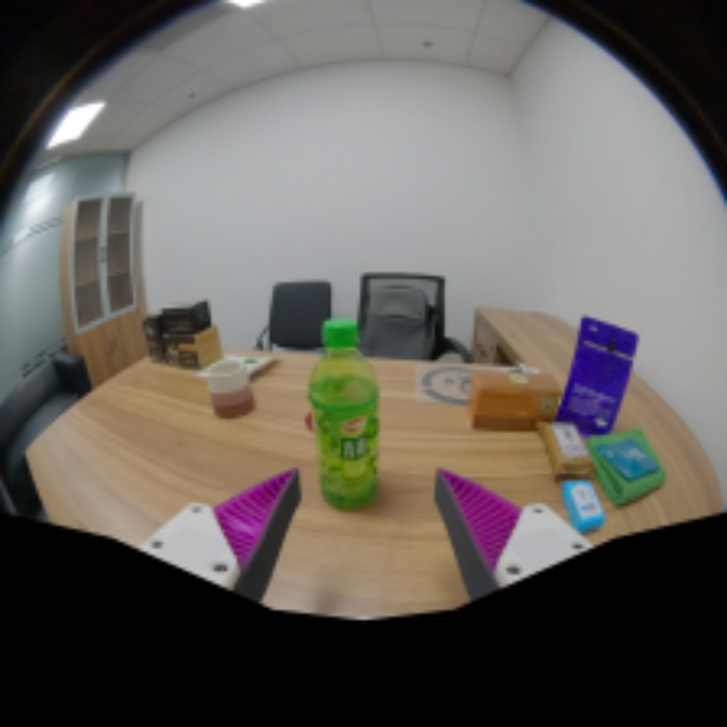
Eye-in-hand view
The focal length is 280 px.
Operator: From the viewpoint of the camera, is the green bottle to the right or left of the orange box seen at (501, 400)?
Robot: left
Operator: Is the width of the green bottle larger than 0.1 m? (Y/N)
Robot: N
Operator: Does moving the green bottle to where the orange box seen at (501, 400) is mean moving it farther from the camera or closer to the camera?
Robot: farther
